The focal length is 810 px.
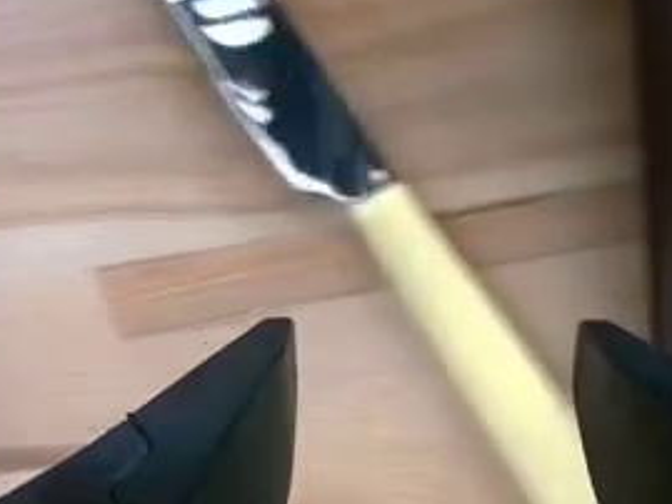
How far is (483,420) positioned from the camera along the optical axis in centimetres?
15.9

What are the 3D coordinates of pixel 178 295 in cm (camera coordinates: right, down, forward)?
(-2.9, 0.8, 15.2)

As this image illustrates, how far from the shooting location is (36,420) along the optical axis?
6.63 inches

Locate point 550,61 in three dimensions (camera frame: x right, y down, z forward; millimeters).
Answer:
(35, -31, 128)

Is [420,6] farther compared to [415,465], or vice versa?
[415,465]

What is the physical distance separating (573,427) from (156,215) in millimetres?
88

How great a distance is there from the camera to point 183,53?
13.1 centimetres

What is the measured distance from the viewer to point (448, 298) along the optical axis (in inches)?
5.67

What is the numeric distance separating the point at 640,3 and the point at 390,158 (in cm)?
4.7

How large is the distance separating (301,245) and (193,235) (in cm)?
1.9

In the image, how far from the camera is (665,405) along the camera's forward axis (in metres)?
0.08

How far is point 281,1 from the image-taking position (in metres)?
0.13

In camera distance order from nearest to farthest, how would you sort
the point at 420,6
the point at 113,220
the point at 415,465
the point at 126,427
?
1. the point at 126,427
2. the point at 420,6
3. the point at 113,220
4. the point at 415,465

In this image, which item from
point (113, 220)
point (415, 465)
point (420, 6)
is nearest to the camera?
point (420, 6)

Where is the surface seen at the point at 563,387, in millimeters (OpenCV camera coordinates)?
(44, 26, 156)

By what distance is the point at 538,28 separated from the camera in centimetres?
12.6

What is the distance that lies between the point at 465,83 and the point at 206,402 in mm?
74

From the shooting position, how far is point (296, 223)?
0.471ft

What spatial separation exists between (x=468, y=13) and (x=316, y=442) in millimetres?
90

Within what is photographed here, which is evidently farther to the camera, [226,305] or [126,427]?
[226,305]

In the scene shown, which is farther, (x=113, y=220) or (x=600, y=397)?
(x=113, y=220)

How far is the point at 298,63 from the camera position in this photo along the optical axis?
0.13 metres
